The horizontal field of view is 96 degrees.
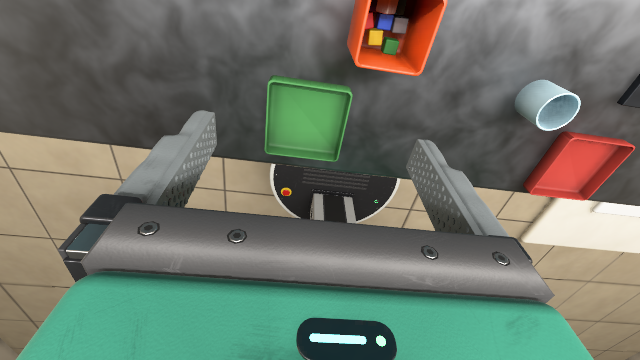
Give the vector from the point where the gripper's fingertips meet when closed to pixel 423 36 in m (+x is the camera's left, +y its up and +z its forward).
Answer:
(-0.119, 0.141, 0.164)

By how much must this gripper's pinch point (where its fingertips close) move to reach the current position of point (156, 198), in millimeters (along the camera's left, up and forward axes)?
(53, -28, -68)

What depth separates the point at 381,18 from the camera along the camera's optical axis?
35.4 centimetres

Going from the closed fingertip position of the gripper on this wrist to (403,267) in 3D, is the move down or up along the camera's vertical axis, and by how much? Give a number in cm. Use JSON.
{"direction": "down", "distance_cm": 4.4}

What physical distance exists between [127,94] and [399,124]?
416 millimetres

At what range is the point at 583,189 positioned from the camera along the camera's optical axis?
1.791ft

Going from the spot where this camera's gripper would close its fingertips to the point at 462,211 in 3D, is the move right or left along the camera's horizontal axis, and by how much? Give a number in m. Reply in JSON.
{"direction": "right", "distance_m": 0.059}

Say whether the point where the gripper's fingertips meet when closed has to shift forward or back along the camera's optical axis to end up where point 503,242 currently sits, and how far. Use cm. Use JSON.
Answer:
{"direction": "back", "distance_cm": 7.9}

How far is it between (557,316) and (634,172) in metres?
0.71

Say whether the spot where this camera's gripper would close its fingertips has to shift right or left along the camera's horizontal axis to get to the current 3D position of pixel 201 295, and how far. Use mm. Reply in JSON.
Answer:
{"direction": "left", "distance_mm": 22}

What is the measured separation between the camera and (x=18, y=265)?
1.98 meters

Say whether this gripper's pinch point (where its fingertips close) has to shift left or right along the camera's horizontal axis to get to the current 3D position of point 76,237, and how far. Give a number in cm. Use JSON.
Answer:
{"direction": "left", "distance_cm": 6.3}

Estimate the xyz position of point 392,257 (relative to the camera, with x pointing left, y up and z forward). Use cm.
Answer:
(-1.9, -2.0, 7.4)

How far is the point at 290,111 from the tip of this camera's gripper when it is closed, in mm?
297

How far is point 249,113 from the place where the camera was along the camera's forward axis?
448 millimetres

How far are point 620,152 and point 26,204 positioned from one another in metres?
2.49

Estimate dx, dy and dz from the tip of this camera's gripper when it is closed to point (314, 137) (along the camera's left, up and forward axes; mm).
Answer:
(8, 48, 310)

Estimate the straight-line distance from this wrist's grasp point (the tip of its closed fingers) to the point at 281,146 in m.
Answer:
0.33

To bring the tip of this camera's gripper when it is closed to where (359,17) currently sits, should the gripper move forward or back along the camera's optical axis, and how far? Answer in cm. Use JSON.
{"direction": "forward", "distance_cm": 15.3}

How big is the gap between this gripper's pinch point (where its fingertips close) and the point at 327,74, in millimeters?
284
